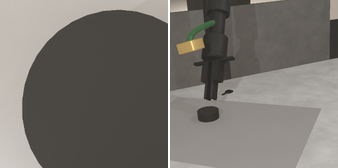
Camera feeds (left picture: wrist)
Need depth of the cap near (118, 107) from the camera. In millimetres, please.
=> 134 mm
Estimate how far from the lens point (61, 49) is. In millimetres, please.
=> 138 mm
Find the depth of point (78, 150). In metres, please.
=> 0.135 m
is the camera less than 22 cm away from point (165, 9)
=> Yep
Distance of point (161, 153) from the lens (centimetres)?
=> 13.0 cm
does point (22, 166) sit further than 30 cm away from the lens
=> Nope
